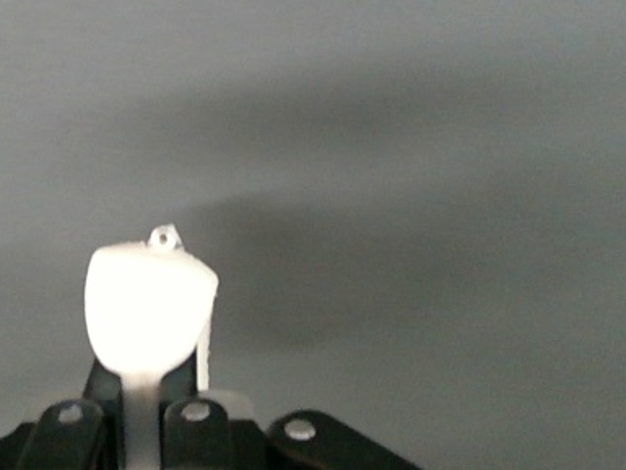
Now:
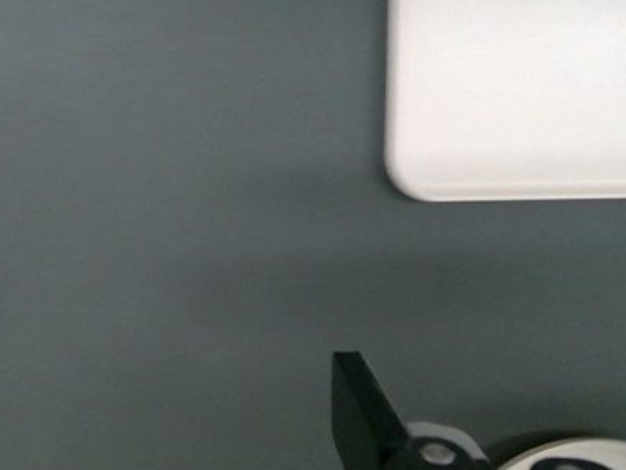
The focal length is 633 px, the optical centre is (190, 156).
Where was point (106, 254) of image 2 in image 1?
[434, 130]
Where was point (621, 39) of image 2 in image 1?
out of view
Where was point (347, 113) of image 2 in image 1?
out of view
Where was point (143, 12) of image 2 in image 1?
out of view
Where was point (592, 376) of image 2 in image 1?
out of view
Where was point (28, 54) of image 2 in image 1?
out of view
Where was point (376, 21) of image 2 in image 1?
out of view
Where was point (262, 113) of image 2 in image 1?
out of view
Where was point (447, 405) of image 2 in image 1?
out of view
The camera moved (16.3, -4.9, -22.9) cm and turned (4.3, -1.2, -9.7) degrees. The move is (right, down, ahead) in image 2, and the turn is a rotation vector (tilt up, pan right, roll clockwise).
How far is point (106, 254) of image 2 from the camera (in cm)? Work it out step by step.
In image 1: (434, 130)
Lens distortion: small
With the camera's turn undone = (434, 130) rotated by (-4.3, 1.2, 9.7) degrees = (447, 220)
Parallax in x = 447 − 106 = 341 px
Pixels from centre = 447 − 190 = 257 px
Depth = (focal length × move right − pixels from centre × move ahead) ÷ parallax = (633 × 16.3 − 257 × (-22.9)) ÷ 341 = (10317.9 − (-5885.3)) ÷ 341 = 16203.2 ÷ 341 = 47.5 cm
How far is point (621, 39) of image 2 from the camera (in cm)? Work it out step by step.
In image 1: out of view, so can't triangulate
Depth by eye ≈ 43.6 cm
